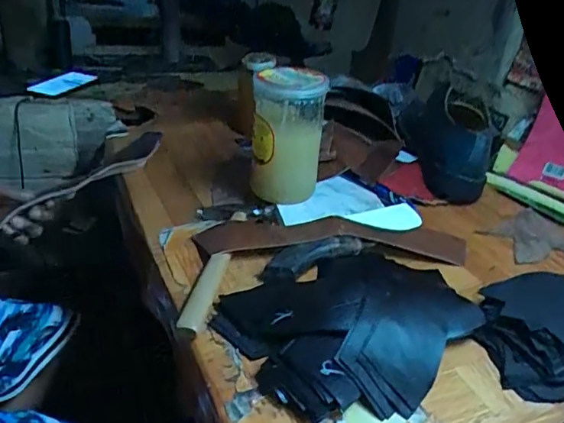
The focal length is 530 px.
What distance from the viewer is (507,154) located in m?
0.98

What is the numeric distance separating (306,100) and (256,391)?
37.8 cm

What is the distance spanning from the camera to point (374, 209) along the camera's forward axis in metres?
0.74

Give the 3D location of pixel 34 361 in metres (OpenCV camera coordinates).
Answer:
(-0.384, 0.232, 0.820)

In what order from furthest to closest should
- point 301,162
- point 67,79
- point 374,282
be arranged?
point 67,79
point 301,162
point 374,282

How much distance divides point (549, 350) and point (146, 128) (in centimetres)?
79.7

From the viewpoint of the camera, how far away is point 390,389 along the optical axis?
18.40 inches

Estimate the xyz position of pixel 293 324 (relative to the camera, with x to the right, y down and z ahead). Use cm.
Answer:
(1.1, 10.9, 51.1)

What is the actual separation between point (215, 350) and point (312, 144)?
0.34 metres

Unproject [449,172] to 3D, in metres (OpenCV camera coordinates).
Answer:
(0.252, -0.059, 0.796)

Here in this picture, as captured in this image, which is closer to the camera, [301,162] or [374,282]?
[374,282]

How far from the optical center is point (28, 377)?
819 millimetres

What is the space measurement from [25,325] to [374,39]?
1.07 m

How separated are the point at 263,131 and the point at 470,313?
339 mm

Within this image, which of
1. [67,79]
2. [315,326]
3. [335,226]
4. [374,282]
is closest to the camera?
[315,326]

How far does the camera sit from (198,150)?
973 mm

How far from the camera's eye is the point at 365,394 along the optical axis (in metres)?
0.46

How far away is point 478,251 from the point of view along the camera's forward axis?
702 mm

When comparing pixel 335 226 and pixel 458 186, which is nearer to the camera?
pixel 335 226

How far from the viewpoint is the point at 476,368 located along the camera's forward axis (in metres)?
0.51

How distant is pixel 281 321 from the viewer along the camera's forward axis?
516 millimetres

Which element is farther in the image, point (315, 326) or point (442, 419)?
point (315, 326)

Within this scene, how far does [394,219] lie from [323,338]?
11.02 inches
